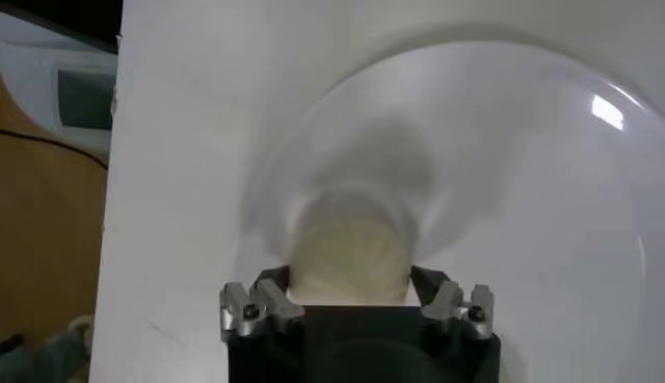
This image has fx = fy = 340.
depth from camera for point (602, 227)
23.1 centimeters.
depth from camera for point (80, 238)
92.9 centimeters.
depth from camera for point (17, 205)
93.1 centimeters.
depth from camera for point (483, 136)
22.9 centimeters.
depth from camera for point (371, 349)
13.1 centimeters.
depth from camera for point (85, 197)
92.2 centimeters.
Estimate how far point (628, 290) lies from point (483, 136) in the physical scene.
14.6 centimeters.
